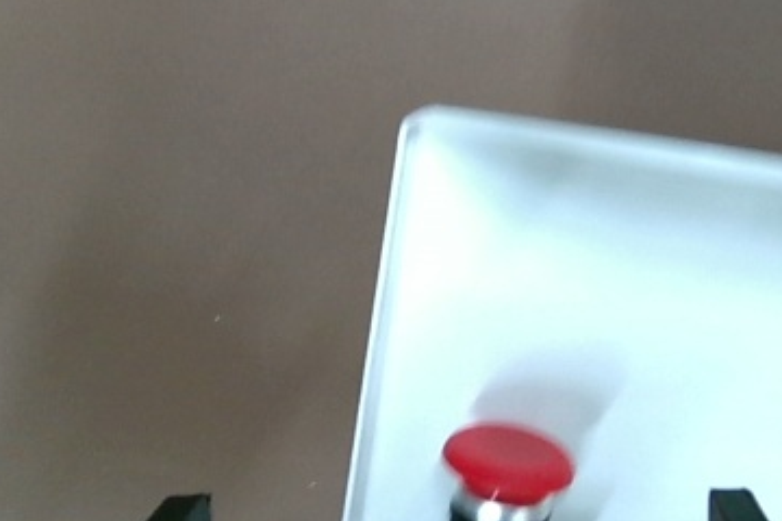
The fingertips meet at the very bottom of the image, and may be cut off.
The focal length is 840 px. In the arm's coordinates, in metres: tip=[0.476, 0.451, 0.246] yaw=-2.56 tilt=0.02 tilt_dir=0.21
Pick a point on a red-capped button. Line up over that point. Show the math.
Red-capped button: at (507, 463)
Going straight down, the gripper lands at: (484, 360)
Offset right in the image: about 0.008 m
Offset up in the image: about -0.023 m
Image right, in the arm's axes = (cos(yaw), sin(yaw)) = (cos(-2.56), sin(-2.56)) = (-0.836, -0.549)
Image up, in the arm's axes = (-sin(yaw), cos(yaw)) = (0.549, -0.836)
Move = offset right * image right + offset up * image up = 0.008 * (-0.836, -0.549) + (-0.023) * (0.549, -0.836) = (-0.019, 0.015) m
New position = tip + move = (0.476, 0.451) + (-0.019, 0.015) = (0.457, 0.466) m
Distance to move = sqrt((-0.019)^2 + 0.015^2) = 0.024 m
Lined up already (within 0.02 m)? 0.024 >= 0.02, so no
